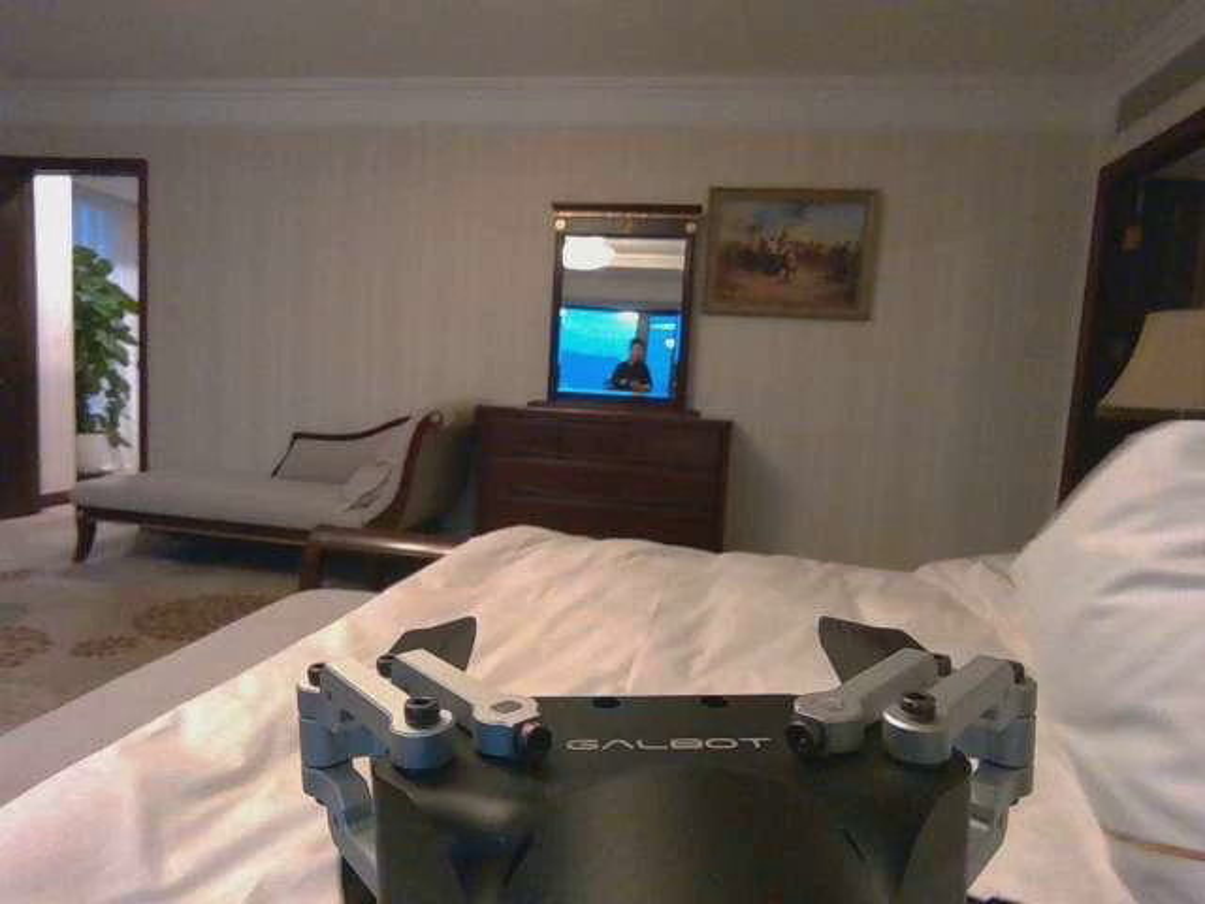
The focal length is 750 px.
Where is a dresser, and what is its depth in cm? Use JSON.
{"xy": [595, 471], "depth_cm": 327.0}
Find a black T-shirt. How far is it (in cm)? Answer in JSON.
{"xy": [629, 371], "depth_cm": 366.0}
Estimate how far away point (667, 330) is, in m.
3.616
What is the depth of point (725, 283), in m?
3.582
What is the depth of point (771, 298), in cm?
355.7
